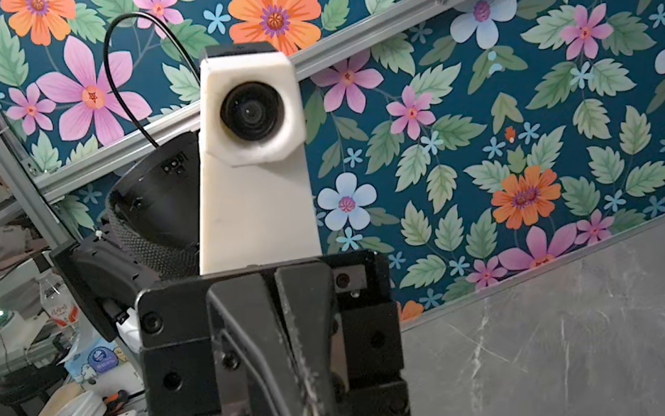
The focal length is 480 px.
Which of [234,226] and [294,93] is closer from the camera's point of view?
[294,93]

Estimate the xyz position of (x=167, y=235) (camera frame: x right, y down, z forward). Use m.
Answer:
(-0.087, 0.014, 0.247)

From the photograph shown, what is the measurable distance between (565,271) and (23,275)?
2.718 ft

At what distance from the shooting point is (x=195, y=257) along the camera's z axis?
248 mm

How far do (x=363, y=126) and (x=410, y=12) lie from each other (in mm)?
150

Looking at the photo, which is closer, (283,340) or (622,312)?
(283,340)

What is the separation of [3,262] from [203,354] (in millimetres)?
757

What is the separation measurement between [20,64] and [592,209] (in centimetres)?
83.5

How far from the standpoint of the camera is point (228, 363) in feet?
0.533

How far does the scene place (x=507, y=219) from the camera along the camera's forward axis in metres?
0.760

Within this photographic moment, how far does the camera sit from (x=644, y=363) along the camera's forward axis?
530mm

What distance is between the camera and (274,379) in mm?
122

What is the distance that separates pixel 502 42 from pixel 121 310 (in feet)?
1.848

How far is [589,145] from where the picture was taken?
2.400 feet

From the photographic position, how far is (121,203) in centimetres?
24.9

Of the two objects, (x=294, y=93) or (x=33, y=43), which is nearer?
(x=294, y=93)

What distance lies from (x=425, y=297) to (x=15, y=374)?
1.077 metres

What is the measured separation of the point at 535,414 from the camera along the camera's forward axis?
527 mm

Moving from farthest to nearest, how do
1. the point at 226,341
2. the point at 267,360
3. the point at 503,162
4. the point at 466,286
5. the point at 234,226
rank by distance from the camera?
1. the point at 466,286
2. the point at 503,162
3. the point at 234,226
4. the point at 226,341
5. the point at 267,360

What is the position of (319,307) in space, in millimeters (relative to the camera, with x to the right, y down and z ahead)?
(-4, 30, 152)

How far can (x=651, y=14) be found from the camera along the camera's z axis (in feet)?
2.205

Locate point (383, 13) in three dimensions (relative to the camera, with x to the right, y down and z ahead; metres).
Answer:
(0.061, -0.224, 0.604)

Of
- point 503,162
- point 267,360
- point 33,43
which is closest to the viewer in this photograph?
point 267,360
